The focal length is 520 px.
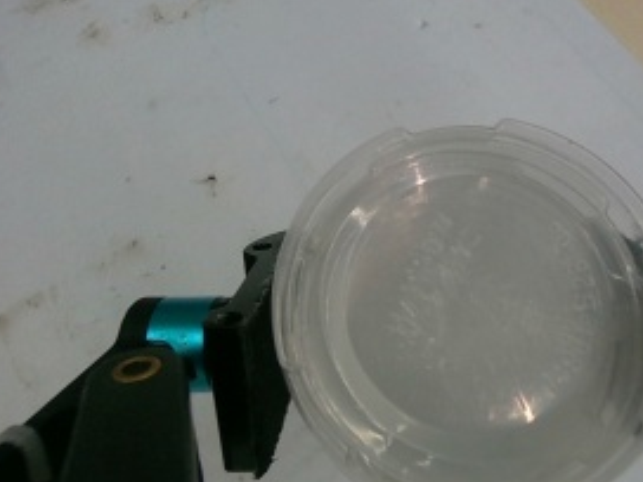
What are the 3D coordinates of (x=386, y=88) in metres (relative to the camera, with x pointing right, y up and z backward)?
(0.037, 0.086, -0.289)

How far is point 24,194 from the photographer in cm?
28.9

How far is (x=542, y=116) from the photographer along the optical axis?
0.895 feet

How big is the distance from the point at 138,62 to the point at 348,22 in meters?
0.125

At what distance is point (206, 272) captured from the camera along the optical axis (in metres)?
0.262

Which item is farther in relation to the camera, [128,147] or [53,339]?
[128,147]

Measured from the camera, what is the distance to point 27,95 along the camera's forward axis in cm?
31.2

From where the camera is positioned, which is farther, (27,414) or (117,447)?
(27,414)

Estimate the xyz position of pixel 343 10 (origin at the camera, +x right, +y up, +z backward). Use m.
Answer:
(0.014, 0.140, -0.312)

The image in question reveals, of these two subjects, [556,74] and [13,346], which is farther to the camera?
[556,74]

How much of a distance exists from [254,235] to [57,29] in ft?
0.605

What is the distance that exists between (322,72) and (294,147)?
52 millimetres

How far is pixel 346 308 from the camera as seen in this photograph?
81 millimetres

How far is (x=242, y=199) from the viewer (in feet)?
0.899

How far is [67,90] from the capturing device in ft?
1.020

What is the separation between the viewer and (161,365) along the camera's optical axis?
7.0 cm

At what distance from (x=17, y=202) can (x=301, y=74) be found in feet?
0.539
